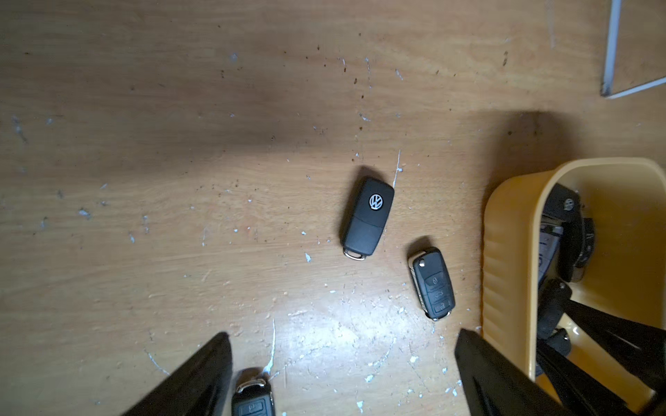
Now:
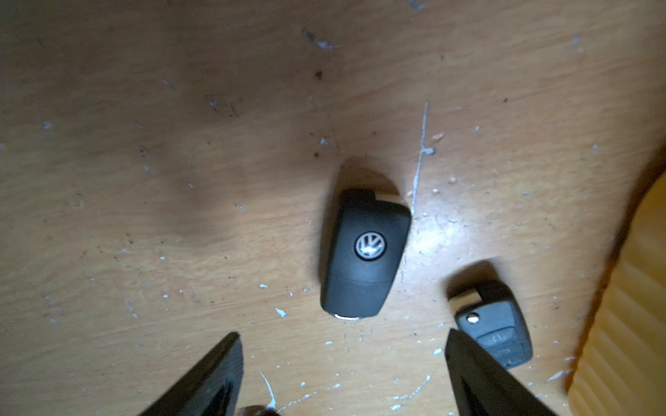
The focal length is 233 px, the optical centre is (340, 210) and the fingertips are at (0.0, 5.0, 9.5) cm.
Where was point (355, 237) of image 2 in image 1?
[370, 194]
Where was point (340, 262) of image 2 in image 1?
[360, 208]
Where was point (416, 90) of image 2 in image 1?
[396, 143]
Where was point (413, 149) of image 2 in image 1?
[393, 167]
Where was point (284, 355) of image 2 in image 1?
[297, 301]
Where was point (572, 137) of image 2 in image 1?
[453, 177]
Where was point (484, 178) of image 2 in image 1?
[422, 188]
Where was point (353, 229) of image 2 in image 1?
[370, 189]
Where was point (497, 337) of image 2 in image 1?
[435, 280]
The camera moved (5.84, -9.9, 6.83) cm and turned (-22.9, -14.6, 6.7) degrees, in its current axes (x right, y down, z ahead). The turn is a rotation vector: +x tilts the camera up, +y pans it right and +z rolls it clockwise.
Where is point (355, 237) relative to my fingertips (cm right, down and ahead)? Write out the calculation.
Same point in image 1: (370, 194)
Lens distortion: small
Without the rotation = (370, 194) rotated by (22.9, 14.6, -6.7) degrees = (434, 78)
Parallax in y = 78 − 237 = -159 px
Pixels from centre = 78 − 210 = -132 px
Depth = (focal length × move down − pixels from centre × move ahead) / parallax = (233 × (-9.9) − (-132) × 6.83) / (-159) = (-2306.7 − (-901.56)) / (-159) = -1405.14 / (-159) = 8.8 cm
Right of the camera = (x − centre x) × depth / focal length = (355 − 340) × 8.8 / 233 = 0.6 cm
Down from the camera = (y − centre y) × depth / focal length = (237 − 210) × 8.8 / 233 = 1.0 cm
Offset = (right, down, depth) − fingertips = (0.6, 1.0, 8.8) − (0.0, 5.0, 9.5) = (0.6, -4.0, -0.7) cm
Would the fingertips close on that exact spot? no
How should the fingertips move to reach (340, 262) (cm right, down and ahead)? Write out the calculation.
Same point in image 1: (360, 208)
Lens distortion: small
Without the rotation = (360, 208) rotated by (22.9, 14.6, -6.7) degrees = (422, 99)
Parallax in y = 99 − 262 = -163 px
Pixels from centre = 99 − 210 = -111 px
Depth = (focal length × move down − pixels from centre × move ahead) / parallax = (233 × (-9.9) − (-111) × 6.83) / (-163) = (-2306.7 − (-758.13)) / (-163) = -1548.57 / (-163) = 9.5 cm
Right of the camera = (x − centre x) × depth / focal length = (340 − 340) × 9.5 / 233 = 0.0 cm
Down from the camera = (y − centre y) × depth / focal length = (262 − 210) × 9.5 / 233 = 2.1 cm
Offset = (right, down, depth) − fingertips = (0.0, 2.1, 9.5) − (0.0, 5.0, 9.5) = (0.0, -2.9, 0.0) cm
Would the fingertips close on that exact spot? no
